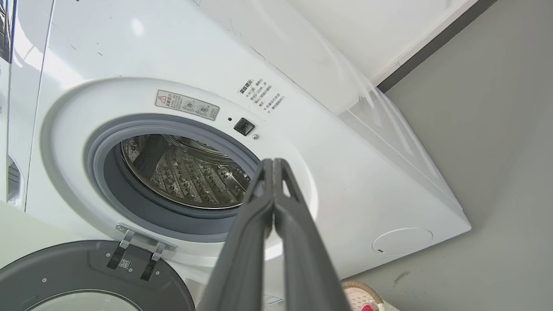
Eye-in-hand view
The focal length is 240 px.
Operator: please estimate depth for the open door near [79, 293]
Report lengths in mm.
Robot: About 457 millimeters.
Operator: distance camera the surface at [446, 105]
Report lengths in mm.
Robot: About 670 millimeters.
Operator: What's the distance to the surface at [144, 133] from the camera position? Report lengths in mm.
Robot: About 354 millimeters.
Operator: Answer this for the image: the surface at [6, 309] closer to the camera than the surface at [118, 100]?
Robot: No.
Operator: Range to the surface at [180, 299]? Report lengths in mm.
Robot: About 553 millimeters.
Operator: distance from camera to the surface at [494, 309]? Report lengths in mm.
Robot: About 390 millimeters.
